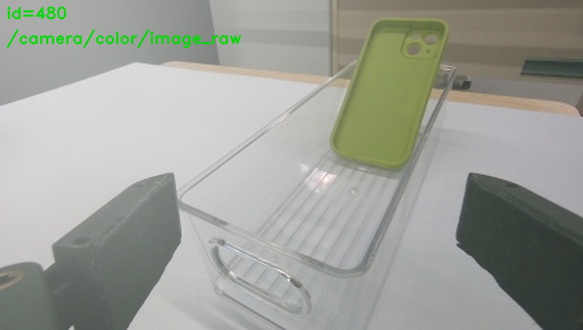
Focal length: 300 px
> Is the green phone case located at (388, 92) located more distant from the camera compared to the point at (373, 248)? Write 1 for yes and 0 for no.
1
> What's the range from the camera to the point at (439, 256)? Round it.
7 inches
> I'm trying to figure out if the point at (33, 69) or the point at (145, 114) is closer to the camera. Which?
The point at (145, 114)
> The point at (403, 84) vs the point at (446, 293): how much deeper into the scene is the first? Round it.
5 inches
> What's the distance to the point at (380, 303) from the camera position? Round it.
7 inches
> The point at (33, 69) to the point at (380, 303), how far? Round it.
56 inches
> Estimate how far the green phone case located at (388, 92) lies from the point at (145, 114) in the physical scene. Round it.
13 inches
